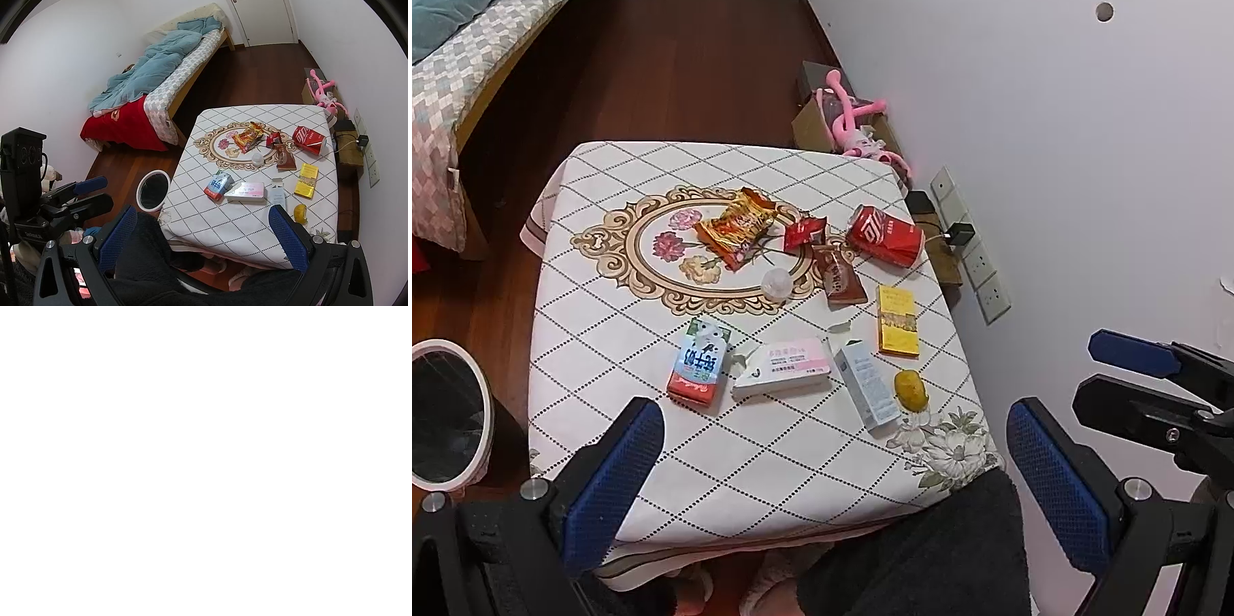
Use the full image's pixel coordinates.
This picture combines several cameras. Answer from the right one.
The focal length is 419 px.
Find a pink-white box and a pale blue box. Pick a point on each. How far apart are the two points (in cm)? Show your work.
Pink-white box: at (786, 368), depth ≈ 44.3 cm
Pale blue box: at (866, 387), depth ≈ 46.2 cm
Difference in the image plane ≈ 9.1 cm
Depth difference = 46.2 - 44.3 = 1.9 cm
Distance = sqrt(difference in the image plane^2 + depth difference^2) = sqrt(9.1^2 + 1.9^2) = 9.3 cm
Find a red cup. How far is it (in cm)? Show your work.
Location: (886, 236)
Edge pixels: (850, 223), (920, 253)
Size in pixels = sqrt((920 - 850)^2 + (253 - 223)^2) = 76 px
Actual size ≈ 10.8 cm
Distance from the camera = focal length * actual size / size in pixels = 419 * 10.8 / 76 = 59.5 cm
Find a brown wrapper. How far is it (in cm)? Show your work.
Location: (838, 280)
Edge pixels: (827, 244), (850, 305)
Size in pixels = sqrt((850 - 827)^2 + (305 - 244)^2) = 65 px
Actual size ≈ 8.7 cm
Distance from the camera = focal length * actual size / size in pixels = 419 * 8.7 / 65 = 56.1 cm
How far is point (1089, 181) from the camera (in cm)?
68.2
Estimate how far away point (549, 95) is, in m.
1.141
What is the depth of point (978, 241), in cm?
97.3
